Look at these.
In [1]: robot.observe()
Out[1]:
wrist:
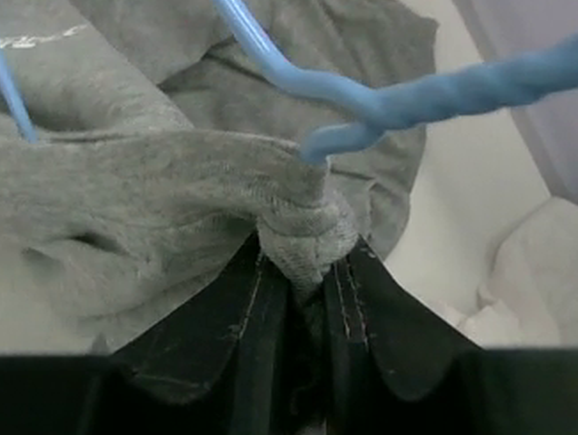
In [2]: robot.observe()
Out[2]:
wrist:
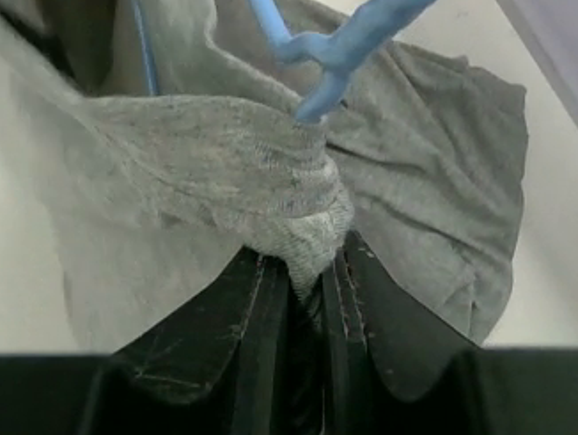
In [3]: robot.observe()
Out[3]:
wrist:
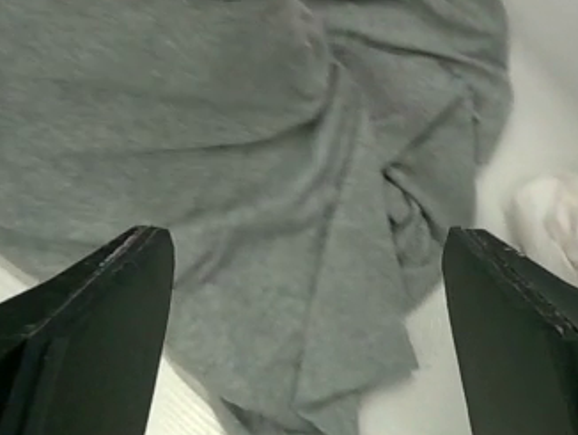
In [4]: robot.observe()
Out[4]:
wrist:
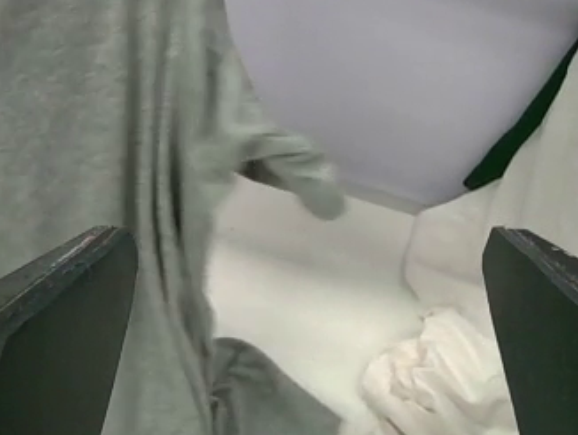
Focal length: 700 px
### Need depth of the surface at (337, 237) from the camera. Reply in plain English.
Close to 73.2 centimetres.

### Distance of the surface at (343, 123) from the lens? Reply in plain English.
It's about 74.9 centimetres away.

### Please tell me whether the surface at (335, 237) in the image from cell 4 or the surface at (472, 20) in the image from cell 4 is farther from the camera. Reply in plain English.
The surface at (335, 237) in the image from cell 4 is more distant.

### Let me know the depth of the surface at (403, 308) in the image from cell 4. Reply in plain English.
Roughly 68.7 centimetres from the viewpoint.

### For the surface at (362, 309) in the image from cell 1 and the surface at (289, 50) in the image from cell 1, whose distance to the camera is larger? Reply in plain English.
The surface at (289, 50) in the image from cell 1 is further.

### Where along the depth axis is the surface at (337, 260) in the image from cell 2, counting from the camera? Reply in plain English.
Estimated at 11.8 centimetres.

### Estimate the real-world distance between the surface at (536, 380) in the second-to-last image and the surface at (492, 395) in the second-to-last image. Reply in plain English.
Best guess: 2.4 centimetres.

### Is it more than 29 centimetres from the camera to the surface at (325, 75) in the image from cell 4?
Yes

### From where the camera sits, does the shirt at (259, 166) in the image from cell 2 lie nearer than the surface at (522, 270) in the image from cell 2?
Yes

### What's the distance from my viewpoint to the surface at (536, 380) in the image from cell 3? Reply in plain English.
Its depth is about 9.2 centimetres.

